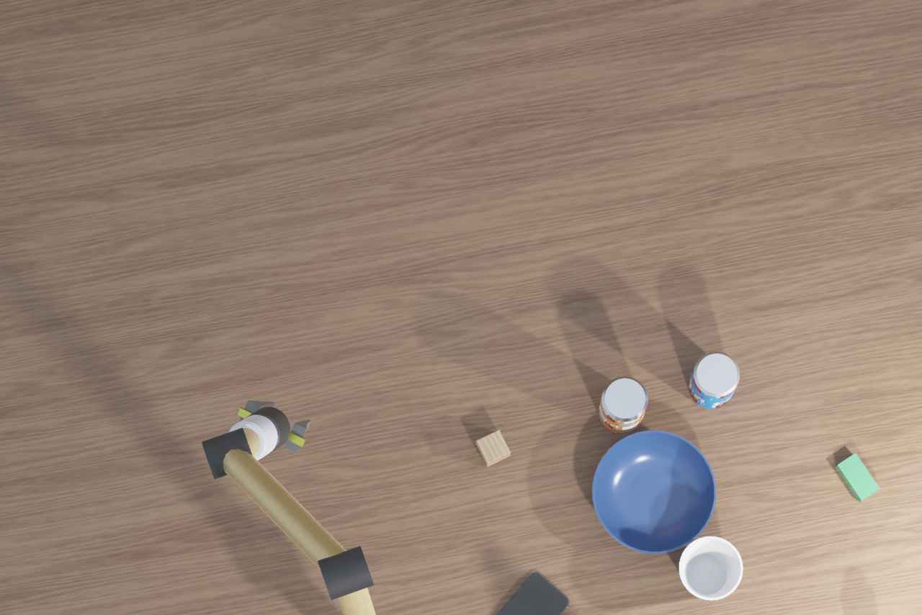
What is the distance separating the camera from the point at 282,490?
439.2cm

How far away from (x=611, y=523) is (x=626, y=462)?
93 mm

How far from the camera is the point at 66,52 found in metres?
5.15

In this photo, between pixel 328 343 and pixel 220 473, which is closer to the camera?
pixel 220 473

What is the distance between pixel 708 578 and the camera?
5.00 metres

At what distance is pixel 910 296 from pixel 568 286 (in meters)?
0.50

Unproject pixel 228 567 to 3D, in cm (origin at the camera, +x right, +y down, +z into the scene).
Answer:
(-33.6, 37.7, 500.9)

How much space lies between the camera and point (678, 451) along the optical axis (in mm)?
5015

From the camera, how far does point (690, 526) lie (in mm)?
4999

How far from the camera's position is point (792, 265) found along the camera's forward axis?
200.33 inches

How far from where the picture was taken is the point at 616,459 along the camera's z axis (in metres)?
5.01

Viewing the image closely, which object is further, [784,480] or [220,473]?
[784,480]

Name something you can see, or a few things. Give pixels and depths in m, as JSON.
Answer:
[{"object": "bowl", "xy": [654, 492], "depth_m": 5.024}, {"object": "cup", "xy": [711, 568], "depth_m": 5.004}]

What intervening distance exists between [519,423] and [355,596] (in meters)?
0.77

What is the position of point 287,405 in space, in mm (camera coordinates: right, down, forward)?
(-254, 144, 5051)

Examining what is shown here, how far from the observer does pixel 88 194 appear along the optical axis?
5.11m

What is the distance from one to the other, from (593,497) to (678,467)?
141 millimetres
